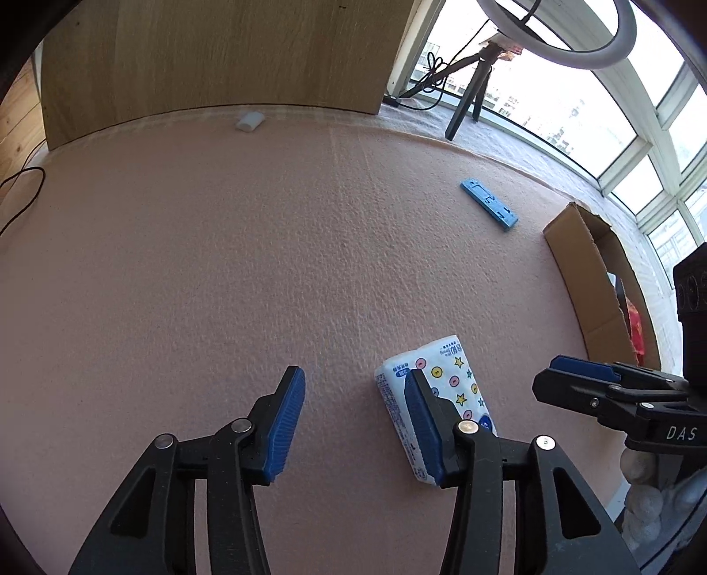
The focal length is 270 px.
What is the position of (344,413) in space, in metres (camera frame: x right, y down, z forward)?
(-0.006, 0.064, 0.146)

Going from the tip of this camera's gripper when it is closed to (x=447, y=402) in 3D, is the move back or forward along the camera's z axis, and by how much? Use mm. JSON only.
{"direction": "back", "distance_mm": 39}

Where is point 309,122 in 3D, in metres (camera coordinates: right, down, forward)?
(-0.053, -0.208, 0.263)

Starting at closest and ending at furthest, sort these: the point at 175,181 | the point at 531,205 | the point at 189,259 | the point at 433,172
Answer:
1. the point at 189,259
2. the point at 175,181
3. the point at 433,172
4. the point at 531,205

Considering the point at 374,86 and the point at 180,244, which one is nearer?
the point at 180,244

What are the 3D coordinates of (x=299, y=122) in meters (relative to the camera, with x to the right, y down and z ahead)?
(-0.064, -0.206, 0.260)

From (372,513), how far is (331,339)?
4.33 inches

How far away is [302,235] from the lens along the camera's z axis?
191mm

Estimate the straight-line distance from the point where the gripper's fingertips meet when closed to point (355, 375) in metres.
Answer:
0.028

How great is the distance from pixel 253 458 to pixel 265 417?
1.8 centimetres

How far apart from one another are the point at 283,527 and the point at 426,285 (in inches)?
7.46

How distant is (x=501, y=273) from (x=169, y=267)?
27.8 cm

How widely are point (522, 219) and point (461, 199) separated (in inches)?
4.06

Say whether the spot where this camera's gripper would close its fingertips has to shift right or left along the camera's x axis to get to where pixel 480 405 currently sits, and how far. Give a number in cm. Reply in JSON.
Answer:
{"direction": "right", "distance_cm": 7.4}

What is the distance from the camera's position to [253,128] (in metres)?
0.232

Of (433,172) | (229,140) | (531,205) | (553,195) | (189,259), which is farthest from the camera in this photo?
(553,195)

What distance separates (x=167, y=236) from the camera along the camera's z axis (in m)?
0.162

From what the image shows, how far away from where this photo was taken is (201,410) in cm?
12.5

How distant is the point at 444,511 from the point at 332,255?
0.633 ft

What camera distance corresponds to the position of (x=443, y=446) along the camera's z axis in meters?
0.070

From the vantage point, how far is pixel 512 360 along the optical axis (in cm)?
19.2

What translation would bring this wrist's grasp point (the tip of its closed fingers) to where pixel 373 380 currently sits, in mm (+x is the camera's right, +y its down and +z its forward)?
(11, 13, 28)

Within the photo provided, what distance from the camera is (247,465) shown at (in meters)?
0.063

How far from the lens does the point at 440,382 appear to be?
14.0 centimetres

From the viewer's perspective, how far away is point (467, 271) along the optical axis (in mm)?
219

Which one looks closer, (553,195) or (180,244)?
(180,244)

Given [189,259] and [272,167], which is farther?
[272,167]
